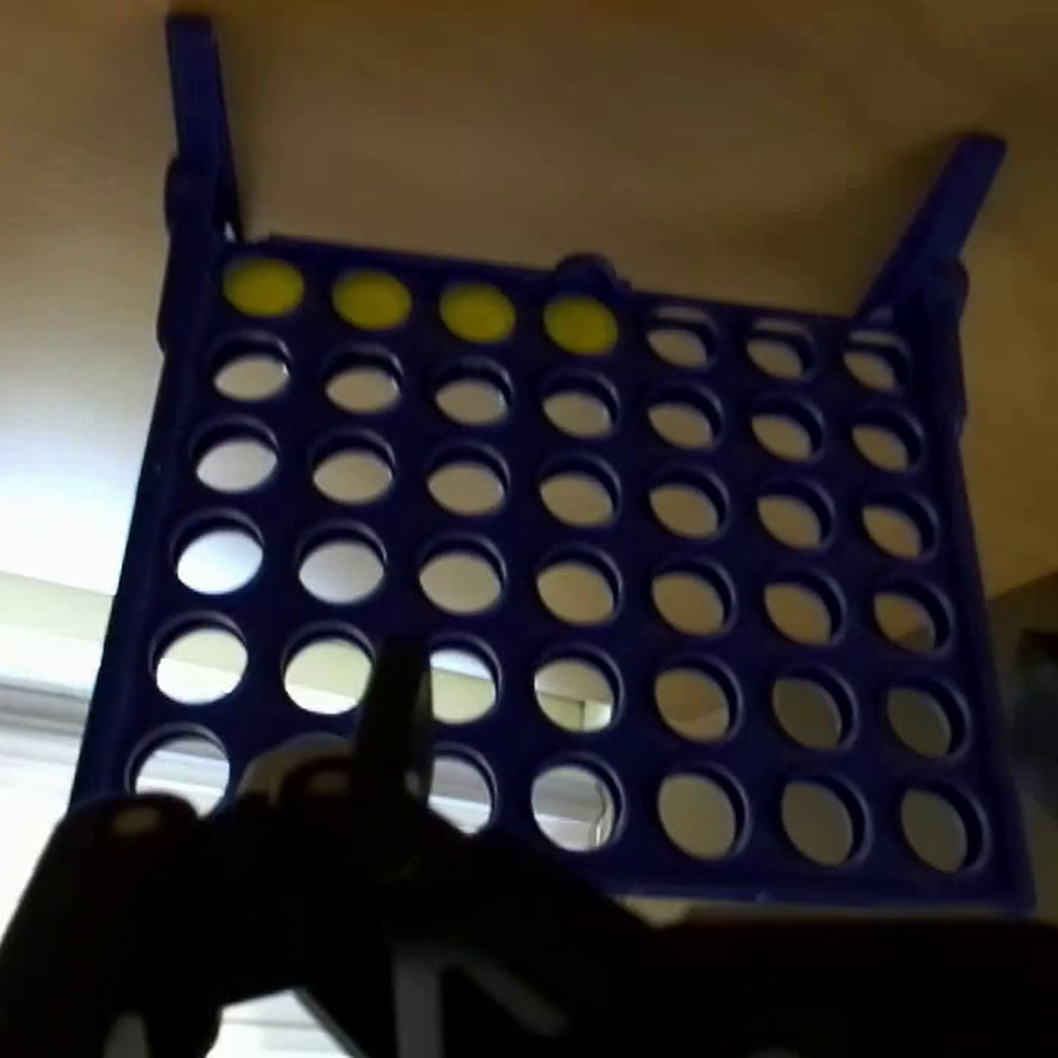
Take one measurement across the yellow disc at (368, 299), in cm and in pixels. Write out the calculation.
Actual size ≈ 2.6 cm
Edge pixels: (332, 299), (410, 299)
Size in pixels = 410 − 332 = 78 px
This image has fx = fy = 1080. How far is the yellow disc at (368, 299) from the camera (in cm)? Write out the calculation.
Depth = focal length × actual size ÷ size in pixels = 1080 × 2.6 ÷ 78 = 36.0 cm
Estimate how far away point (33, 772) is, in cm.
71.1
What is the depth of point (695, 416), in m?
0.36
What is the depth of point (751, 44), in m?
0.34
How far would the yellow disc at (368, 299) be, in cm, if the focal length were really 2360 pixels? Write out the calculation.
Depth = focal length × actual size ÷ size in pixels = 2360 × 2.6 ÷ 78 = 78.7 cm
